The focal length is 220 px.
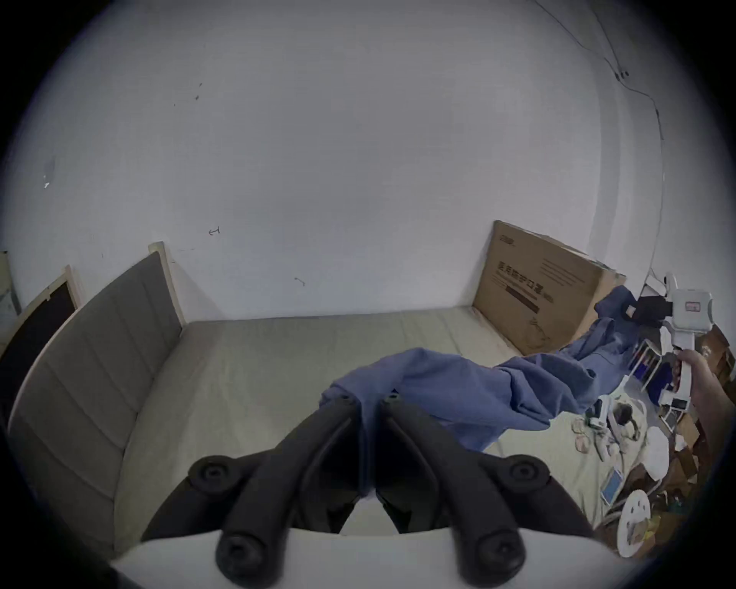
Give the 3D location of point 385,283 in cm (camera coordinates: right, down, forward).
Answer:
(7.7, -5.2, 95.9)

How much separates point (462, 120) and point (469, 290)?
2.780 ft

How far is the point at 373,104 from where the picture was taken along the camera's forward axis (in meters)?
0.58

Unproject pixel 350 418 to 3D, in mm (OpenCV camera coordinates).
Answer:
(-7, 50, 80)

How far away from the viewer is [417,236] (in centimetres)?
88.3

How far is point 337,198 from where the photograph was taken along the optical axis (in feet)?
2.42

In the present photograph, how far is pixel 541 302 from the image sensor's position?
72.1 centimetres

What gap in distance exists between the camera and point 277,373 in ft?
2.06

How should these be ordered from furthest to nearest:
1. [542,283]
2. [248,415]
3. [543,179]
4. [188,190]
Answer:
1. [543,179]
2. [542,283]
3. [188,190]
4. [248,415]

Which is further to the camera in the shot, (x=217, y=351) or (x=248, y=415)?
(x=217, y=351)

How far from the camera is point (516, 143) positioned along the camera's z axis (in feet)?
2.42

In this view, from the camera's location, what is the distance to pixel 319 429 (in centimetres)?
7.0

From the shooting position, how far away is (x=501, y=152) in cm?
75.2

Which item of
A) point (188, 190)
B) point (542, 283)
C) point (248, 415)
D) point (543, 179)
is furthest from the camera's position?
point (543, 179)

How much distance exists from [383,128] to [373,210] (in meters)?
0.32

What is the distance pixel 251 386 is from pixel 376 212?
2.443 feet

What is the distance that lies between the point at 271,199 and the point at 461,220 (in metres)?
0.79

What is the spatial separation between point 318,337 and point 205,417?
49.4cm

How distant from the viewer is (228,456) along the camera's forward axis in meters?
0.36

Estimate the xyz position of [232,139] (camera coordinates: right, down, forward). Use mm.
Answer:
(-468, -540, 529)

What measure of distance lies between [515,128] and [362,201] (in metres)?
0.88

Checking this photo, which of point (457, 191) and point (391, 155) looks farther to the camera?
point (457, 191)

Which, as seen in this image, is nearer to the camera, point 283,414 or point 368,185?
point 283,414
